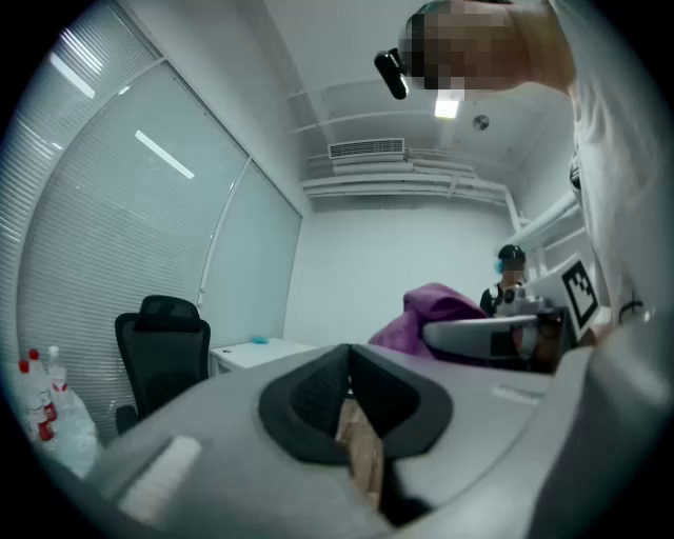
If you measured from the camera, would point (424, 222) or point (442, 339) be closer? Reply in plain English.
Of the two, point (424, 222) and point (442, 339), the one nearest the camera is point (442, 339).

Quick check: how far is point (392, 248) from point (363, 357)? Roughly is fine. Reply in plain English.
The distance separating point (392, 248) and point (363, 357) is roughly 7 feet.

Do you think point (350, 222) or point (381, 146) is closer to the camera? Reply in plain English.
Between point (381, 146) and point (350, 222), the nearer to the camera turns out to be point (381, 146).

